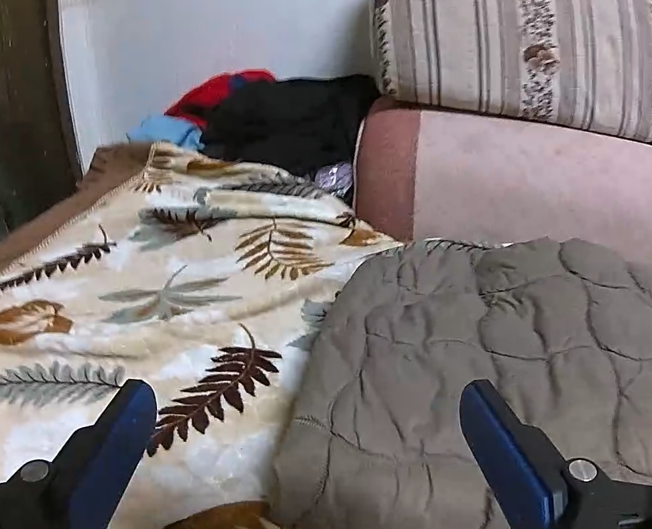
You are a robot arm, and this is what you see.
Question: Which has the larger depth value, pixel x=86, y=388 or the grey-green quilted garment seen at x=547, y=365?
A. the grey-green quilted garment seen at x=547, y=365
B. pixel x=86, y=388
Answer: B

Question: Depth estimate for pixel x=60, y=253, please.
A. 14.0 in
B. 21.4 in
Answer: B

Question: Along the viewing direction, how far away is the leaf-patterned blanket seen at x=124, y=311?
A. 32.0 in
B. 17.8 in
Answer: B

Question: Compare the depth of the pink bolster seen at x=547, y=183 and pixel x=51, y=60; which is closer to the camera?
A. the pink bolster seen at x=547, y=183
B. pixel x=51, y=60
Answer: A

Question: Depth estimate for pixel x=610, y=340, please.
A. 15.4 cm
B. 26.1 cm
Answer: B

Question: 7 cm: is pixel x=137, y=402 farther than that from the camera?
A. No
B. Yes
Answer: B

